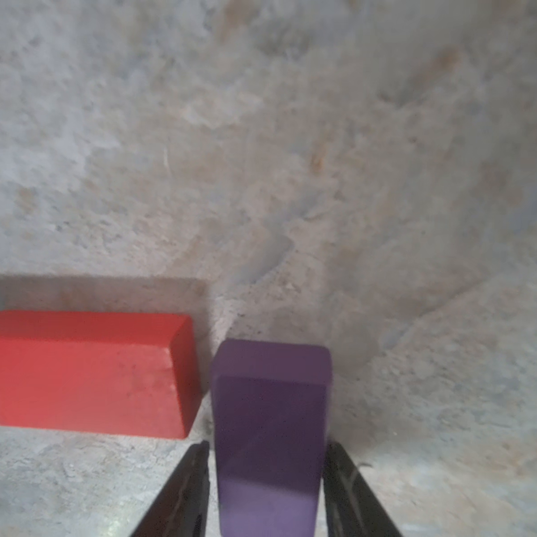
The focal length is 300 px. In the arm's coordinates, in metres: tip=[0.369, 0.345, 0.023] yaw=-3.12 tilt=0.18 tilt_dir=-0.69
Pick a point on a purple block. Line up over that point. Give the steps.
Purple block: at (268, 419)
Going straight down, the gripper lands at: (267, 453)
Gap right in the image ≈ 0.002 m
Gap up in the image ≈ 0.025 m
Image right, in the arm's axes = (cos(yaw), sin(yaw)) = (cos(-3.12), sin(-3.12)) = (-1.000, -0.022)
Image up, in the arm's axes = (-sin(yaw), cos(yaw)) = (0.022, -1.000)
Move = gap right × image right + gap up × image up = 0.002 × (-1.000, -0.022) + 0.025 × (0.022, -1.000) = (-0.001, -0.025) m
Goal = tip + move = (0.369, 0.345) + (-0.001, -0.025) = (0.368, 0.320) m
Length of the move = √((-0.001)² + (-0.025)²) = 0.025 m
Lined up before the move (within 0.02 m)? 0.025 ≥ 0.02, so no
